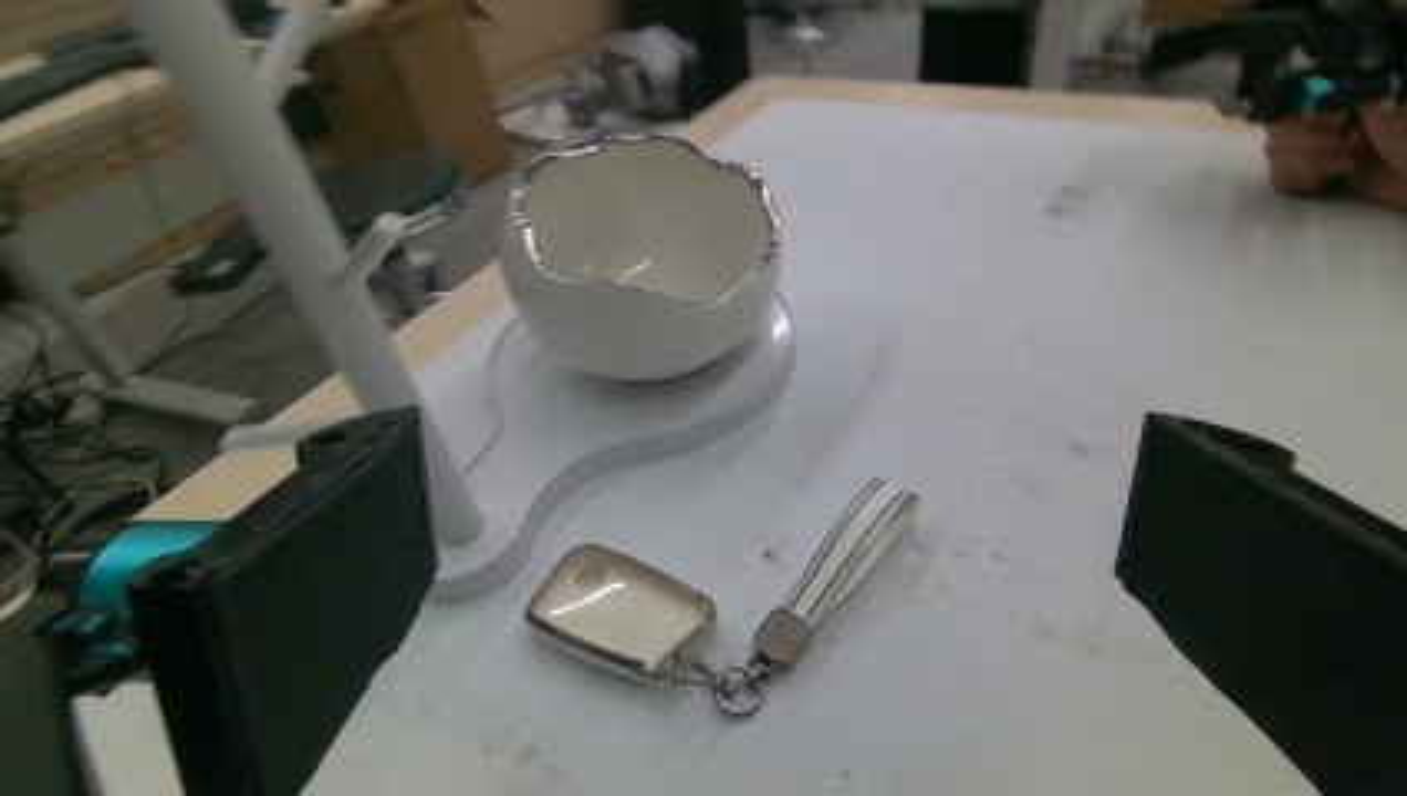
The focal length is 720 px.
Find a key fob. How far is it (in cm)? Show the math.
Location: (612, 608)
Edges: (546, 578), (694, 652)
Apparent size = sqrt((694 - 546)^2 + (652 - 578)^2) = 165 px
Real size: about 6.3 cm
Depth = focal length * real size / apparent size = 720 * 6.3 / 165 = 27.5 cm
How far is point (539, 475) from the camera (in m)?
0.32
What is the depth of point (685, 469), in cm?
33.1
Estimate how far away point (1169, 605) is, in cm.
8.3
